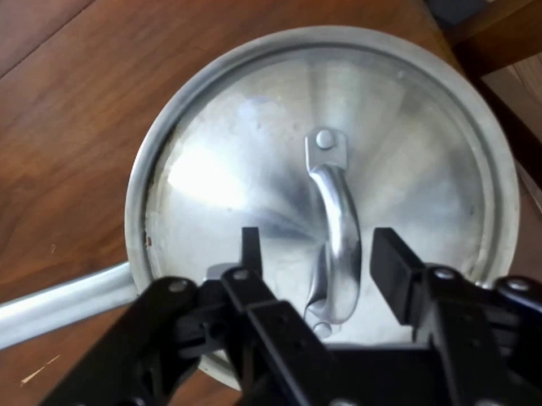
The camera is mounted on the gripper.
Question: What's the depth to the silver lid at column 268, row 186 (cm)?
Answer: Close to 19.7cm.

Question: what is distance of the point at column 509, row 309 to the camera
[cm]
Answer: It's about 11.9cm away.

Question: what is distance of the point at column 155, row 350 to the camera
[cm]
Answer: The depth is 9.3cm.

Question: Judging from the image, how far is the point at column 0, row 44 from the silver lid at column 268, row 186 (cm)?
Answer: Straight line: 21.7cm.

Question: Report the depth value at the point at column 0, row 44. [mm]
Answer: 266mm or so.

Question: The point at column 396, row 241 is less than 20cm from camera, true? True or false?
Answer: True

